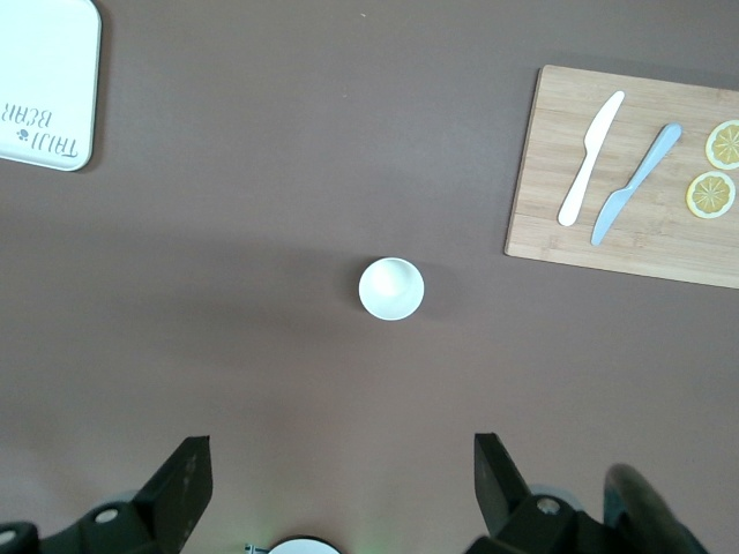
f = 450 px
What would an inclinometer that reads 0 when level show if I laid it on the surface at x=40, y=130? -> around 1°
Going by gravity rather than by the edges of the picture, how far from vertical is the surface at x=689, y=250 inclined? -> around 89°
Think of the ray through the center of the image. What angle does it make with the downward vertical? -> around 11°
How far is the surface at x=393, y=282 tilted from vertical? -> around 85°
